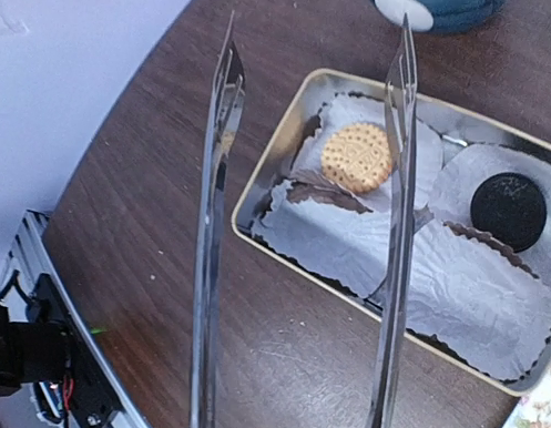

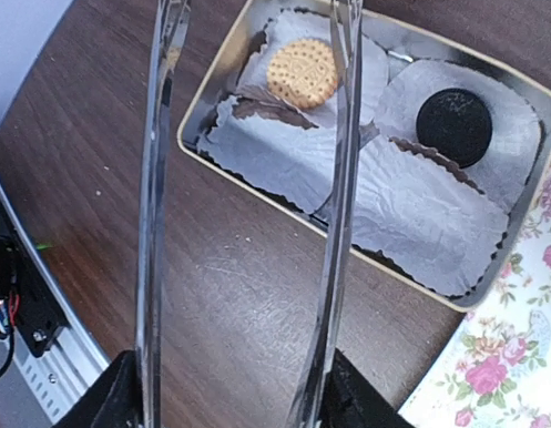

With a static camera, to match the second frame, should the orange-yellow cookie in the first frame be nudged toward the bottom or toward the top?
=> toward the top
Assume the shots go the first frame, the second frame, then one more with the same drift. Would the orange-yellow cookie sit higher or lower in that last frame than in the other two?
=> higher
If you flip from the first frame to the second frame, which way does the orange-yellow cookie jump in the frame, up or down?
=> up
